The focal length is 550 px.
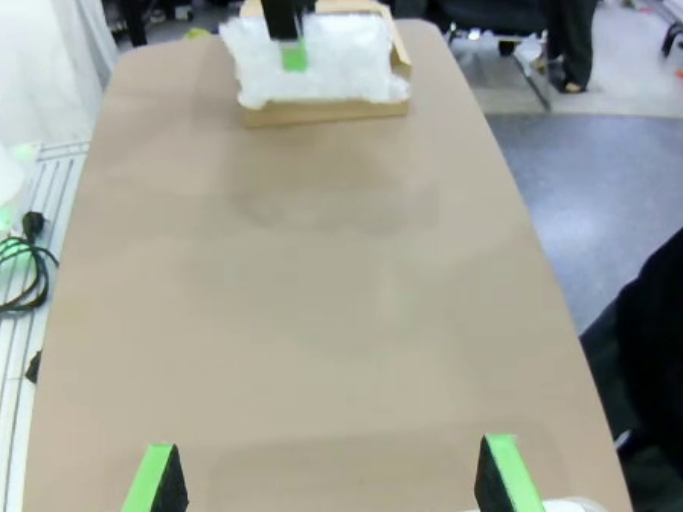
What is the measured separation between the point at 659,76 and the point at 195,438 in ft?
10.140

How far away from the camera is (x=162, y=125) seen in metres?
0.802

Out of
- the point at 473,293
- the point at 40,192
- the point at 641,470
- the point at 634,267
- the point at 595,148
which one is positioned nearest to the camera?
the point at 473,293

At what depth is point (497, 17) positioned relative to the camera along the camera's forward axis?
209.8 centimetres

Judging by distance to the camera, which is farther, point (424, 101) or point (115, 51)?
point (115, 51)

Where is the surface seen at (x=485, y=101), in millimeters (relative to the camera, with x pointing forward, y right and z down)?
(2355, 637, -690)

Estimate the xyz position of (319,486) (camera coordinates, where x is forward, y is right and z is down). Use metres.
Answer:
(0.475, -0.019, 0.209)

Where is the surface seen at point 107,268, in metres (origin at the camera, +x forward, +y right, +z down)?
(0.634, -0.282, 0.013)

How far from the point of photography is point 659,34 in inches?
117.09

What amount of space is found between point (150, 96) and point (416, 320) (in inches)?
22.81

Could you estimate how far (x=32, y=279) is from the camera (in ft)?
2.583

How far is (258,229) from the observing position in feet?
2.191

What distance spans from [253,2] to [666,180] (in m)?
1.965

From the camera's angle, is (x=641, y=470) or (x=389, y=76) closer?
(x=389, y=76)

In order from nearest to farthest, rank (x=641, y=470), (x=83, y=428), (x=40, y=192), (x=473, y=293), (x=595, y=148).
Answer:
(x=83, y=428) → (x=473, y=293) → (x=641, y=470) → (x=40, y=192) → (x=595, y=148)

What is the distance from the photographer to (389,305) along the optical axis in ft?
1.965

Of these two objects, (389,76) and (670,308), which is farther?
(670,308)

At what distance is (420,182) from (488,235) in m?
0.118

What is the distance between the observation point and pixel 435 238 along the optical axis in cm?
65.9

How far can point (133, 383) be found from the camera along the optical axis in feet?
1.772

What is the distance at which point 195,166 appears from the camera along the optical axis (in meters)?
0.743

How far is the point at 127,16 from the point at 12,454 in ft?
6.512

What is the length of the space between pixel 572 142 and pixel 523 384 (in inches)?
77.61
